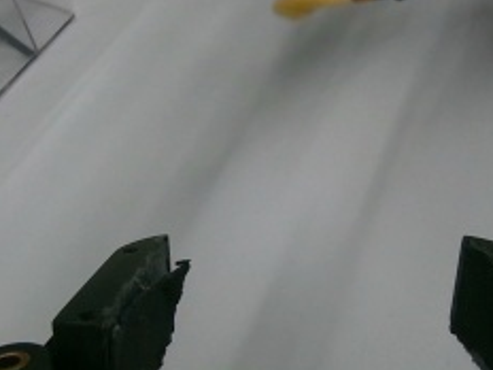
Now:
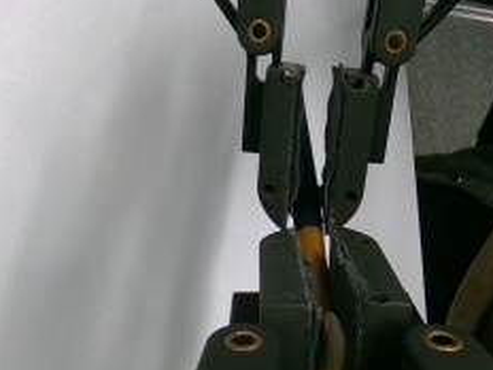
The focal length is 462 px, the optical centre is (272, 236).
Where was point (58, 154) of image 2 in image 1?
[241, 85]
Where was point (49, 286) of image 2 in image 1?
[212, 182]
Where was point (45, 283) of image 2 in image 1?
[209, 179]
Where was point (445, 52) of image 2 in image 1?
out of view
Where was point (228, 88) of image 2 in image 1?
[397, 67]
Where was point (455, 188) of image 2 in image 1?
out of view
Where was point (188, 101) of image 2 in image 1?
[359, 69]
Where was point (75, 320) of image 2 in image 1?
[228, 213]
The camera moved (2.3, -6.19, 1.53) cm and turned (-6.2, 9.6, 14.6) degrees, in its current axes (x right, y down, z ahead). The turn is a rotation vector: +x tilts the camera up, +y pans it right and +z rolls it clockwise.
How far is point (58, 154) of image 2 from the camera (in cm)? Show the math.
In image 1: (241, 85)
Lens distortion: small
With the camera's turn undone = (241, 85) rotated by (6.2, -9.6, -14.6) degrees = (112, 46)
Parallax in y = 46 - 154 = -108 px
Pixels from centre = 46 - 236 = -190 px
Depth = (focal length * move down - pixels from centre * move ahead) / parallax = (462 * (-6.19) - (-190) * 1.53) / (-108) = (-2859.78 - (-290.7)) / (-108) = -2569.08 / (-108) = 23.8 cm
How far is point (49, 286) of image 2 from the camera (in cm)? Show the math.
In image 1: (212, 182)
Lens distortion: small
With the camera's turn undone = (212, 182) rotated by (6.2, -9.6, -14.6) degrees = (111, 156)
Parallax in y = 156 - 286 = -130 px
Pixels from centre = 156 - 236 = -80 px
Depth = (focal length * move down - pixels from centre * move ahead) / parallax = (462 * (-6.19) - (-80) * 1.53) / (-130) = (-2859.78 - (-122.4)) / (-130) = -2737.38 / (-130) = 21.1 cm
